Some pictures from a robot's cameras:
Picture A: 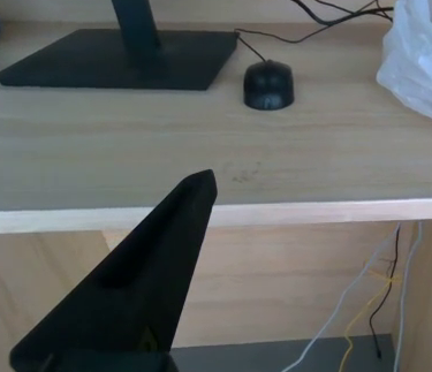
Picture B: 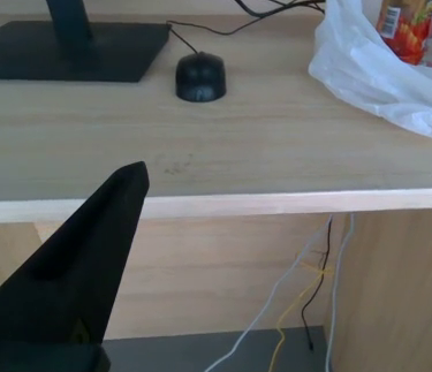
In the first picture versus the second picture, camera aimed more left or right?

Left

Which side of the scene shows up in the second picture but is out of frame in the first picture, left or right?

Right

